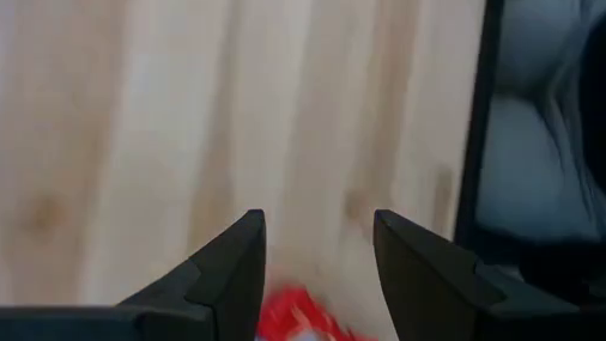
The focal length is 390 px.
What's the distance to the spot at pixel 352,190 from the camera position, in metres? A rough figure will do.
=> ~0.24 metres.
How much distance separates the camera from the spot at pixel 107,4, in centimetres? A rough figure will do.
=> ~17 centimetres.
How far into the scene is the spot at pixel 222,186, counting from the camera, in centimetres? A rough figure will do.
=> ~20 centimetres.
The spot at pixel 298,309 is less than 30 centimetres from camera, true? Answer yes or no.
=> Yes.
